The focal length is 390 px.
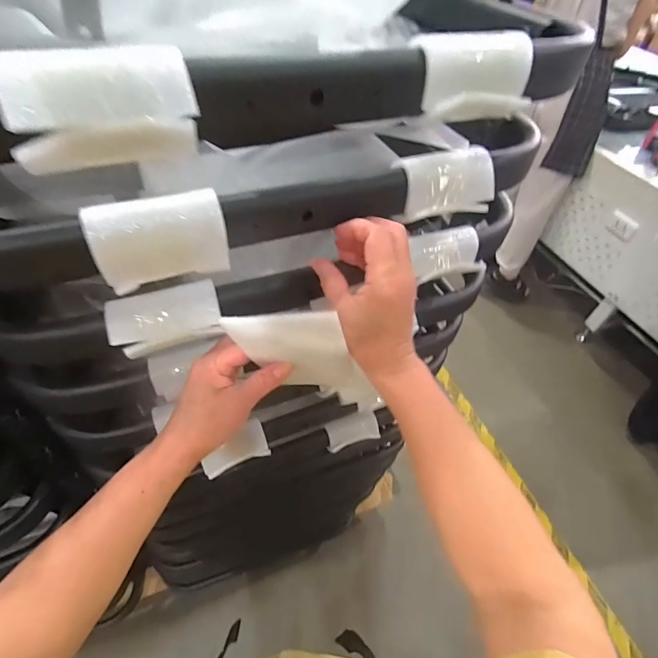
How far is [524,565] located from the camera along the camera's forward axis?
10.43 inches

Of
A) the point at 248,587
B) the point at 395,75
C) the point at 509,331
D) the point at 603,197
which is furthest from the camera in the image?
the point at 509,331

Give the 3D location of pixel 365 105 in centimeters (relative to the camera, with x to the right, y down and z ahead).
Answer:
(2.2, -13.9, 24.5)

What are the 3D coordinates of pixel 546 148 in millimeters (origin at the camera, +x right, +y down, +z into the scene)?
(988, -817, 1788)

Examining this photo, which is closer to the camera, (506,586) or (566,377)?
(506,586)

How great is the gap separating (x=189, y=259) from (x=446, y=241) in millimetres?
246

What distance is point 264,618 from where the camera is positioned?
1.10m

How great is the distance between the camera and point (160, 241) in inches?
10.04

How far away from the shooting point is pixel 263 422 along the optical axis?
0.51 metres

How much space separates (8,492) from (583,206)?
6.995ft

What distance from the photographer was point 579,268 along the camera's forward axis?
6.165 ft

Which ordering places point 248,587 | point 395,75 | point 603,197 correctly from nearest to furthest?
point 395,75 → point 248,587 → point 603,197

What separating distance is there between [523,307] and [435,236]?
79.53 inches

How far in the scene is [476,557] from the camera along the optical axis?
0.922ft

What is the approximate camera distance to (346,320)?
292mm

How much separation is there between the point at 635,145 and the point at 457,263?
6.878 feet

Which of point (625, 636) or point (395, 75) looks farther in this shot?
point (625, 636)

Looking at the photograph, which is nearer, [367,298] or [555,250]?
[367,298]

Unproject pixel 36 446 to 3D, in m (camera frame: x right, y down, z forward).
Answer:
(-0.359, 0.144, 0.484)

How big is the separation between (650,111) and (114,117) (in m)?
2.48

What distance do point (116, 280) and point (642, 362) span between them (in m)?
2.04

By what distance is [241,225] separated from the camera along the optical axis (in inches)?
10.67

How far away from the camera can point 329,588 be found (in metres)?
1.20
